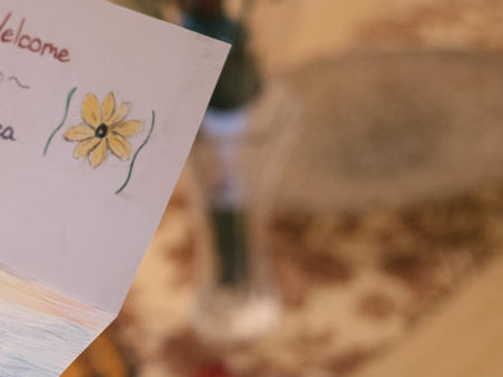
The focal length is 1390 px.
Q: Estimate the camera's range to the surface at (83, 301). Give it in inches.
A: approx. 22.1 inches
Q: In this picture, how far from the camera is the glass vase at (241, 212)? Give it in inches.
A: approx. 35.8 inches
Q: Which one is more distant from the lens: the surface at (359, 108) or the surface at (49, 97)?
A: the surface at (359, 108)
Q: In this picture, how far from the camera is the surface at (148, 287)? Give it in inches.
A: approx. 38.1 inches
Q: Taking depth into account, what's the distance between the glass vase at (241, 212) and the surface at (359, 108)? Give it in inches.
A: approx. 8.1 inches
